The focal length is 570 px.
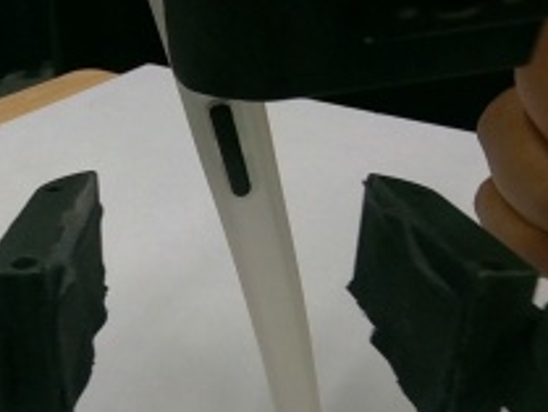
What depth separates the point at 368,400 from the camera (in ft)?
0.783

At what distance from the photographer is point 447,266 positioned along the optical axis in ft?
0.284

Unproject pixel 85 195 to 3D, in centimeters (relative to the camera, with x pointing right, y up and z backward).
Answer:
(-3.4, 0.2, -9.9)

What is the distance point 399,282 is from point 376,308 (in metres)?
0.011

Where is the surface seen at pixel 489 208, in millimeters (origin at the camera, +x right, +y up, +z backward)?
(57, -1, -163)

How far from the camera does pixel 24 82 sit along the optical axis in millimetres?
2355

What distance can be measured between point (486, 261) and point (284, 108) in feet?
1.446

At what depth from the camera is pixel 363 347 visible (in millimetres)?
266

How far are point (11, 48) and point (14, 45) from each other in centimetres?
2.0

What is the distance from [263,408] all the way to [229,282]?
0.084 metres

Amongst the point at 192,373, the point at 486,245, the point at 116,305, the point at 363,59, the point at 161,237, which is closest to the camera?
the point at 363,59

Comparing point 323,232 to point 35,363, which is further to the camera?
point 323,232

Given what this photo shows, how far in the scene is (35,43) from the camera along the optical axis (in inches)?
94.03

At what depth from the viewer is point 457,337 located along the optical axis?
0.273 ft

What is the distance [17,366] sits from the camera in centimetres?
7.5

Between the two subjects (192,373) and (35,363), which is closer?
(35,363)

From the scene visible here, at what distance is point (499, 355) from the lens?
3.34 inches
